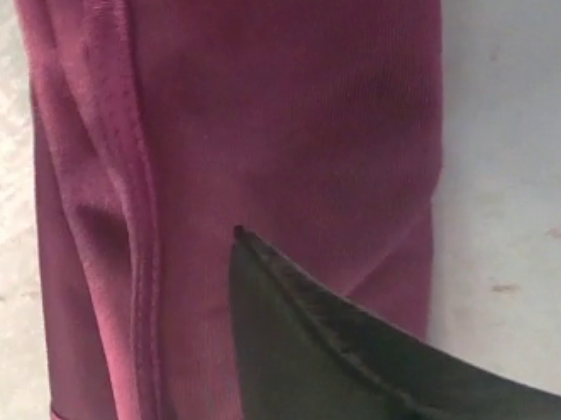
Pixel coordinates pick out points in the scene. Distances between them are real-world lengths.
Measure how far pixel (111,71) and pixel (138,136) are from each other.

Approx. 0.6 inches.

Depth estimate for pixel (111,71), please.

Approx. 5.7 inches.

What's the depth of pixel (482,110) in this frame?

Approx. 6.7 inches.

Camera-to-pixel (138,136) range?

Approx. 5.9 inches.

distance camera pixel (461,215)

Approx. 7.1 inches.

farther from camera: pixel (153,231) or pixel (41,329)?

Pixel (41,329).

In this picture, how far from the camera is pixel (204,327)?

Approx. 6.8 inches.

